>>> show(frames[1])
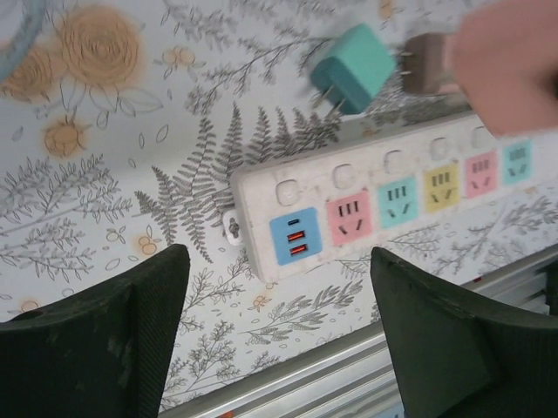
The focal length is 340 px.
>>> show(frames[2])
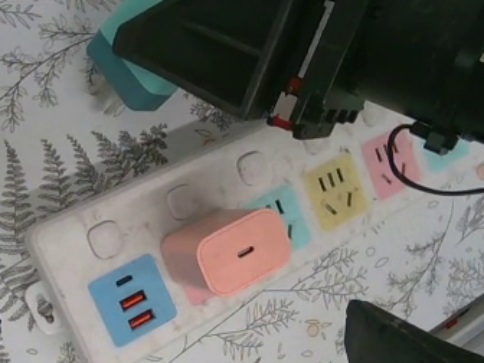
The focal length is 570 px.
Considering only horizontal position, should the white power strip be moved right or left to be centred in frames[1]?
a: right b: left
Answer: b
